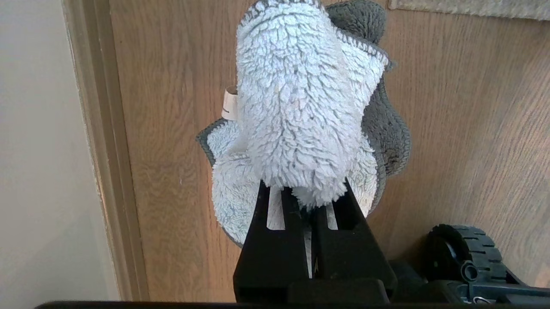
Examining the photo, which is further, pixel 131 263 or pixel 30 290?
pixel 131 263

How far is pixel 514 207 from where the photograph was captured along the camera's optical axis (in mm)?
520

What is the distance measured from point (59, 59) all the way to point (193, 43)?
16.7cm

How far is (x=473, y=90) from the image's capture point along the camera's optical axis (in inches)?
17.27

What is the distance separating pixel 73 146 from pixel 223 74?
0.228 metres

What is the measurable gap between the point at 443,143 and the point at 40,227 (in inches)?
23.31

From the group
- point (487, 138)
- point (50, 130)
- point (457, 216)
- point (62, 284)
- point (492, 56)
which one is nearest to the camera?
point (50, 130)

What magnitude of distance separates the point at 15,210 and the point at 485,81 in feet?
2.106

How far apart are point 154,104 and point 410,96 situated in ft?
1.343

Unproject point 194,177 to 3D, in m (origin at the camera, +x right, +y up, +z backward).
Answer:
(-0.143, -0.031, -0.502)

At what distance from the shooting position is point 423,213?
1.738ft

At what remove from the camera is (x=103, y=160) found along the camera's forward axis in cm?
41.9

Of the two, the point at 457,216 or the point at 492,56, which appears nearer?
the point at 492,56

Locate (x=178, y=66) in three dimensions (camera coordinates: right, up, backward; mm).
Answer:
(-145, 142, -426)

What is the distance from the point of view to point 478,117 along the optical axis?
456 mm

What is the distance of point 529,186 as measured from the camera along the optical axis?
0.504 meters

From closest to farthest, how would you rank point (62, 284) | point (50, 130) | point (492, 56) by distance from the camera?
point (50, 130), point (62, 284), point (492, 56)

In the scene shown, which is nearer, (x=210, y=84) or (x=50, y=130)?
(x=50, y=130)

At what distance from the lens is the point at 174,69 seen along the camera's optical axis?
42.8 centimetres

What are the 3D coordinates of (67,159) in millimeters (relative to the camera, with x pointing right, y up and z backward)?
(-267, 0, -361)

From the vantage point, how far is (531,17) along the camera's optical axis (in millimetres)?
386

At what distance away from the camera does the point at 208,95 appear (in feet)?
1.457

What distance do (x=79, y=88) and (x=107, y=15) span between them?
0.374ft
